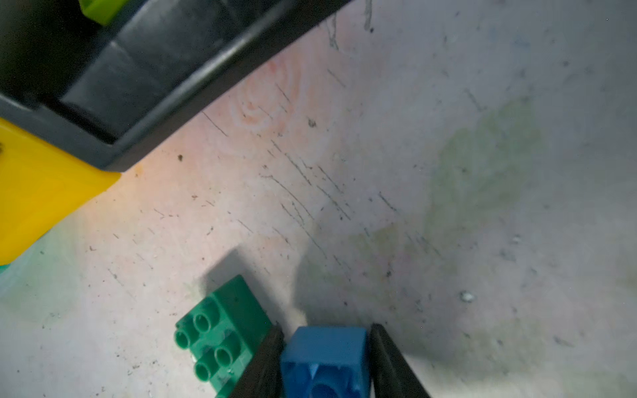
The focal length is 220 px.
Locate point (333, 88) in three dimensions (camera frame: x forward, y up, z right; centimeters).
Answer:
(9.0, 4.5, 0.4)

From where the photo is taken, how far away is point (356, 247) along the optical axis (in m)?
0.095

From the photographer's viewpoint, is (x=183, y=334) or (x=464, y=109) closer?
(x=464, y=109)

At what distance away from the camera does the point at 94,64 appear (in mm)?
64

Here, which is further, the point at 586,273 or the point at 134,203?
the point at 134,203

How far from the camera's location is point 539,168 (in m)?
0.073

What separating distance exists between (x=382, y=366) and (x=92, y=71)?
0.402 ft

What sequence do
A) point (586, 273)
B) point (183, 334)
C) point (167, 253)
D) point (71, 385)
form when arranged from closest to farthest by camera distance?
point (586, 273)
point (183, 334)
point (167, 253)
point (71, 385)

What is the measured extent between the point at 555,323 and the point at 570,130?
0.061m

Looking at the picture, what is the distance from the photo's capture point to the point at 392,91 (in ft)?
0.274

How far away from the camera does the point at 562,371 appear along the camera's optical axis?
7.8 cm

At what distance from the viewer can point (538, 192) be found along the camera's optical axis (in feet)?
0.243

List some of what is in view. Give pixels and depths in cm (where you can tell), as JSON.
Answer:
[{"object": "dark green brick", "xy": [221, 341], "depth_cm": 9.9}, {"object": "table", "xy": [448, 172], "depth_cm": 8.1}, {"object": "small blue brick", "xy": [323, 362]}, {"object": "black bin", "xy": [155, 86], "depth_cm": 7.2}]

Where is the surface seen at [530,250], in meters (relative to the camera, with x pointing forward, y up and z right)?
(0.077, -0.013, 0.071)

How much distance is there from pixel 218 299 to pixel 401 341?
8.1 cm

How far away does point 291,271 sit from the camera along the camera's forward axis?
0.107 meters

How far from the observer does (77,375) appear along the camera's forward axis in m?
0.180

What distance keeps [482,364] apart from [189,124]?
0.164 metres
